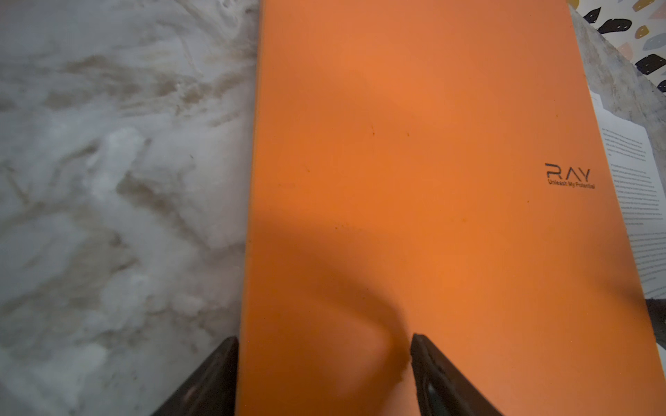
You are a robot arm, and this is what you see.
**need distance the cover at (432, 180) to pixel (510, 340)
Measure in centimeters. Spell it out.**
eight centimetres

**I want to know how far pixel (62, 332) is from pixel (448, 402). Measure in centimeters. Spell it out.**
thirteen centimetres

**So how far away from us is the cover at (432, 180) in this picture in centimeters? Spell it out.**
twelve centimetres

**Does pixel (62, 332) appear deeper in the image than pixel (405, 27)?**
nope

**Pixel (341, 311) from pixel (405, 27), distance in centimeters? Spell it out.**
fifteen centimetres

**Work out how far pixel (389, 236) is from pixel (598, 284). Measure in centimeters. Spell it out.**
fourteen centimetres

